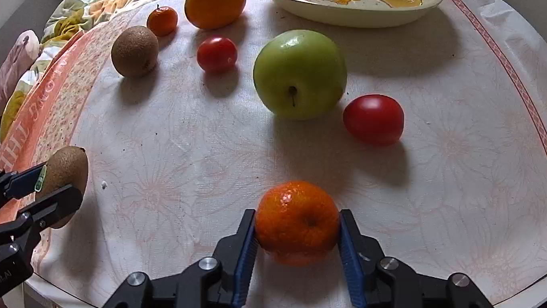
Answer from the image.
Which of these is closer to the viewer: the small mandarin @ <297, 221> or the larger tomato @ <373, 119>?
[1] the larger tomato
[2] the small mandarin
2

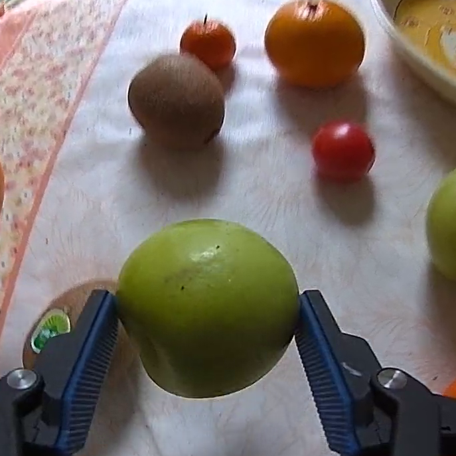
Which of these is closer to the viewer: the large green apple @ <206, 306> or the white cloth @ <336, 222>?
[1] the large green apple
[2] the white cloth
1

